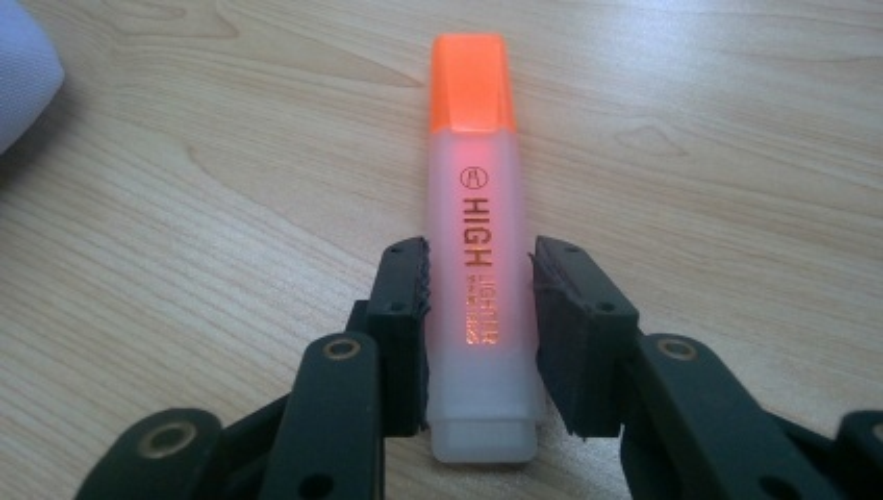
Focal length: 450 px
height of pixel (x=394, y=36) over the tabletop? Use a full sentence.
Pixel (x=394, y=36) is 0.0 cm above the tabletop.
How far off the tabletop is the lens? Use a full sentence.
The camera is 10.8 cm above the tabletop.
